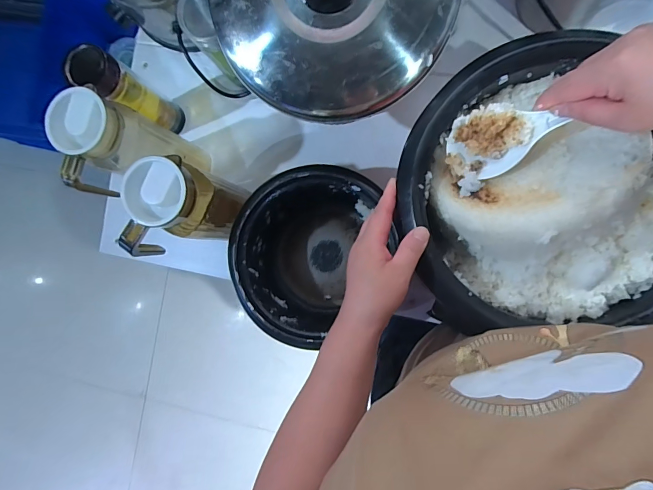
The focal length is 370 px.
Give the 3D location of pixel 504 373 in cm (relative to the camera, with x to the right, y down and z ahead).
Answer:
(11.4, 8.2, 23.3)

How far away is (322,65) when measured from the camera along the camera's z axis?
374 mm

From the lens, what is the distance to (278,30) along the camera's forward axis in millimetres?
373

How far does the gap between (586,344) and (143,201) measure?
0.415 metres

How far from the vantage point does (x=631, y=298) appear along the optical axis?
1.178ft

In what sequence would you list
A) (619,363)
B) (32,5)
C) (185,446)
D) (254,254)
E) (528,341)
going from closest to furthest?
(619,363) → (528,341) → (254,254) → (32,5) → (185,446)

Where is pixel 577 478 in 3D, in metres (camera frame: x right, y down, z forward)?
(0.116, 0.107, 0.168)

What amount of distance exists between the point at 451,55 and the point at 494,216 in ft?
1.176

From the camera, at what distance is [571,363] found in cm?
21.7

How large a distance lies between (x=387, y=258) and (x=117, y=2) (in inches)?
22.27

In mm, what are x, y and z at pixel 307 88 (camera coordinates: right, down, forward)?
(-20, -165, 385)

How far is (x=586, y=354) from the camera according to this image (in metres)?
0.218

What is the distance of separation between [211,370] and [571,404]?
5.103ft

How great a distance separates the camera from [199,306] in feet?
5.046

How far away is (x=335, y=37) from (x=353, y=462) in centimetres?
36.9

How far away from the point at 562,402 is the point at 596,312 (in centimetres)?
20.9

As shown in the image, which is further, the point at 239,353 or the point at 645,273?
the point at 239,353

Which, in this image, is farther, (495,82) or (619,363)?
(495,82)

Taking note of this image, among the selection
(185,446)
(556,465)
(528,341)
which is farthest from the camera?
(185,446)

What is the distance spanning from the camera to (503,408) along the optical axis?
0.689 feet

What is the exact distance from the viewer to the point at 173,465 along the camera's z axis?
145.3 cm

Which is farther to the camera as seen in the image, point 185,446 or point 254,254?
point 185,446

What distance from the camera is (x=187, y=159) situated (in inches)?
21.77
